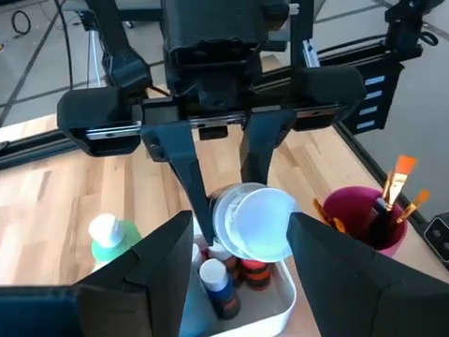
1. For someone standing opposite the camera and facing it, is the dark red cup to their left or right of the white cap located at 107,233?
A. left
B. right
A
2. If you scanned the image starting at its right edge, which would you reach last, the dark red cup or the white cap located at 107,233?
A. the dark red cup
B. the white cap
B
